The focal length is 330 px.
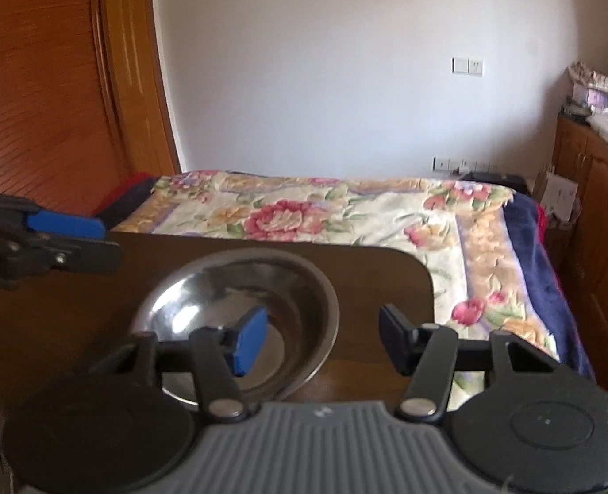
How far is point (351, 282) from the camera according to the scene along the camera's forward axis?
246 mm

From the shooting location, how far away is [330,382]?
18.2cm

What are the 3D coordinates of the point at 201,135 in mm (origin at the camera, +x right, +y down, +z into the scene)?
(-737, -777, 2119)

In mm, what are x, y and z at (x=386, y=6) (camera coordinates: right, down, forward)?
(407, -1254, 1311)

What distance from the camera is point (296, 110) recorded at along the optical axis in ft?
5.987

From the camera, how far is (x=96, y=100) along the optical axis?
945mm

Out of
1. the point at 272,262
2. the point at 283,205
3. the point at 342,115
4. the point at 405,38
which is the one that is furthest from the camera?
the point at 342,115

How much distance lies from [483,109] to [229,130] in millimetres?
1584

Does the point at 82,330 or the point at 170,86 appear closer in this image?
the point at 82,330

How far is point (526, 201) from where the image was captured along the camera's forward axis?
0.889 meters

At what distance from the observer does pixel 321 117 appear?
180.5 centimetres

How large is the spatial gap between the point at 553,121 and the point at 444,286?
4.817 ft

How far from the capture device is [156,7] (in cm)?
158.1

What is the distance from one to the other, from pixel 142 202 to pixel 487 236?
46.86 inches

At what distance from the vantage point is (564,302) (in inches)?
23.98

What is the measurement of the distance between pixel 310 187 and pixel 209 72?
129.0 centimetres

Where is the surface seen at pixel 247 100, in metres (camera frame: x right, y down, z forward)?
(-0.366, -0.912, 1.873)

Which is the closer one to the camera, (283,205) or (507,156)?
(283,205)

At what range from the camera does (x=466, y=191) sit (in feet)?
3.199

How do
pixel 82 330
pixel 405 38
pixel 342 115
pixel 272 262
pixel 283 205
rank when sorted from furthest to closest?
1. pixel 342 115
2. pixel 405 38
3. pixel 283 205
4. pixel 82 330
5. pixel 272 262

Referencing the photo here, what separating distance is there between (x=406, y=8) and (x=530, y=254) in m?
1.385

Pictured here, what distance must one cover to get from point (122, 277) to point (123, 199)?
97.9 cm

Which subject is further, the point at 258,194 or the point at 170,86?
the point at 170,86
